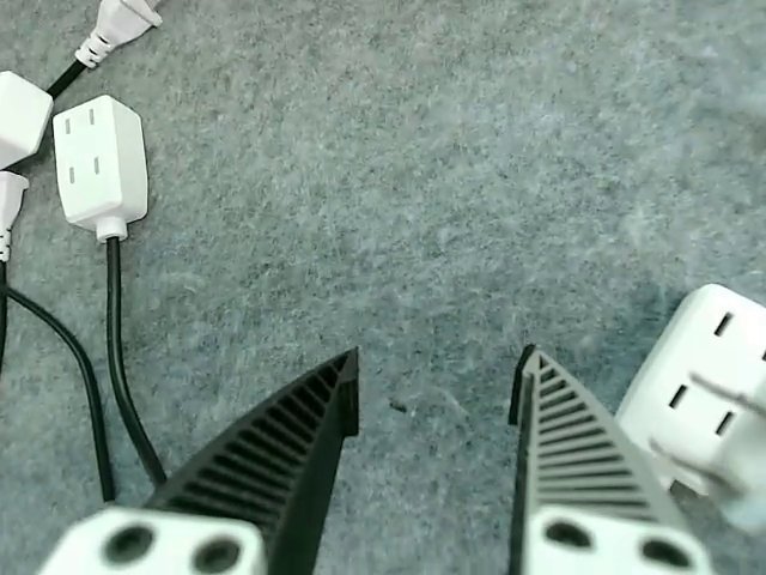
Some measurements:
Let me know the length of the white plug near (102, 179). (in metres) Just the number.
0.054
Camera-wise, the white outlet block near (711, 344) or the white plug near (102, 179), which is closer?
white outlet block
